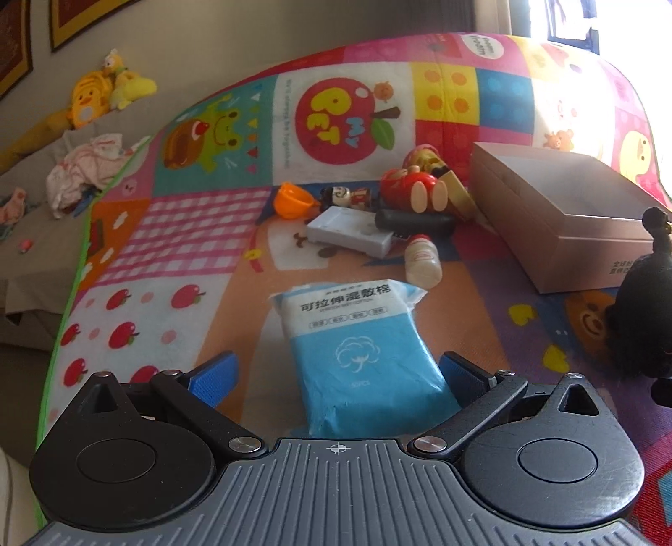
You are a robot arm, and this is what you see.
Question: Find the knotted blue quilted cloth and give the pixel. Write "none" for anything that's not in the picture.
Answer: none

